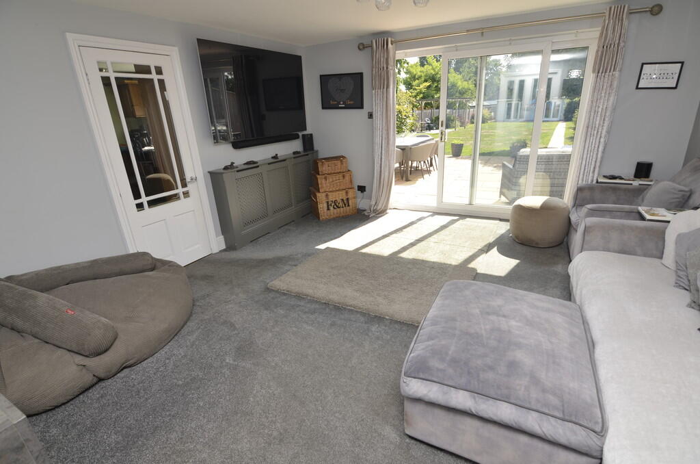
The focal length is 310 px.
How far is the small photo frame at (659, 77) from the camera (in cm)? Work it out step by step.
Opposite edges: (638, 75), (681, 75)
Physical size ≈ 44.3 cm
Apparent size = 681 − 638 = 43 px
Distance = focal length × physical size ÷ apparent size = 310 × 44.3 ÷ 43 = 319.4 cm
